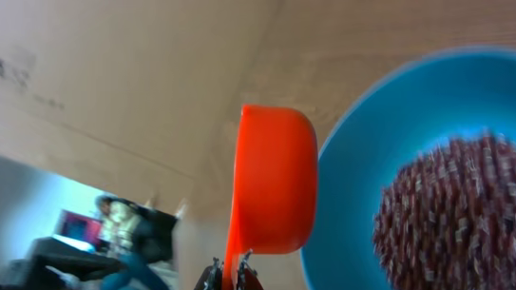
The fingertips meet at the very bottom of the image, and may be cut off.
How far is the fingertip position from the bowl at x=470, y=89 in inches? Round it. 7
